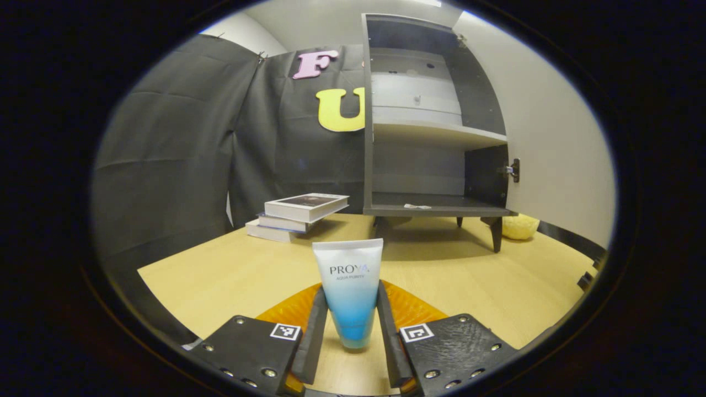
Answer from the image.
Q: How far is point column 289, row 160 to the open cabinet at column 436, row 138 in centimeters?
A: 74.1 cm
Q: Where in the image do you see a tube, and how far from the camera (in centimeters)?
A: column 349, row 287, 11.5 cm
